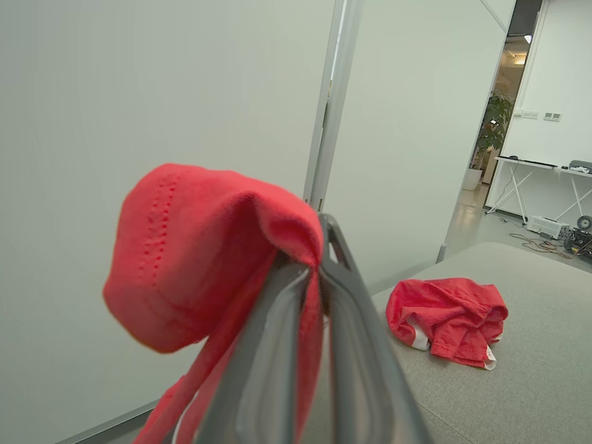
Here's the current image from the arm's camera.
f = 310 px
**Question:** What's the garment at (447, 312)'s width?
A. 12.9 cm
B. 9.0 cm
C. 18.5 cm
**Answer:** C.

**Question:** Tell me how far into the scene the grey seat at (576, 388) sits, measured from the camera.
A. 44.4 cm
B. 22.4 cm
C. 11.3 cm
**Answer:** A.

